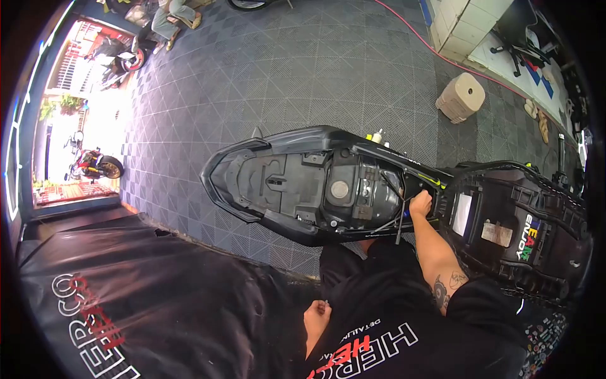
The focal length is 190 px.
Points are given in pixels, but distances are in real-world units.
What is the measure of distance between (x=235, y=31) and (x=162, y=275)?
235.6 cm

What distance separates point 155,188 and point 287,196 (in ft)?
7.080

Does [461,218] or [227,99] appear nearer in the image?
[461,218]

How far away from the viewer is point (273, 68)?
4.617 ft

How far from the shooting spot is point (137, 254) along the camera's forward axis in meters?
1.145

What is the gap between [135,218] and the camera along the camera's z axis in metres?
1.777

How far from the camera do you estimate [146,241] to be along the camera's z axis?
1.363 m

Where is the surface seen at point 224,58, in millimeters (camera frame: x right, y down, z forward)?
(-798, -1280, 1503)

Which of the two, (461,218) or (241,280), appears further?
(241,280)

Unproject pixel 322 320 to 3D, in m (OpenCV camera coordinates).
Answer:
(0.052, 0.385, 0.463)

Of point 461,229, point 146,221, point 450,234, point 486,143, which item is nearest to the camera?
point 461,229

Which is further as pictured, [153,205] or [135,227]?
[153,205]

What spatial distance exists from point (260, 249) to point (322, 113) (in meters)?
1.187

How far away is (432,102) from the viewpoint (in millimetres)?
1106

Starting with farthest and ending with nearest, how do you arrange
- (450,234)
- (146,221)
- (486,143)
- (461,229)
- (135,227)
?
(146,221) > (135,227) > (486,143) > (450,234) > (461,229)

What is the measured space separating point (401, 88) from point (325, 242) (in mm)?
1222

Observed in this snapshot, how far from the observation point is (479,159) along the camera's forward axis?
100.7 centimetres

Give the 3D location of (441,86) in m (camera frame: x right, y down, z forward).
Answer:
(1.050, -0.771, 1.061)

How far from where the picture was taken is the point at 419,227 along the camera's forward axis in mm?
464

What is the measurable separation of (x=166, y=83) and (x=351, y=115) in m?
2.220

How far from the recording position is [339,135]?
22.97 inches

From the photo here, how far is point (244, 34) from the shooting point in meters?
1.421

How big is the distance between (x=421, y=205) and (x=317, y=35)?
153.1cm
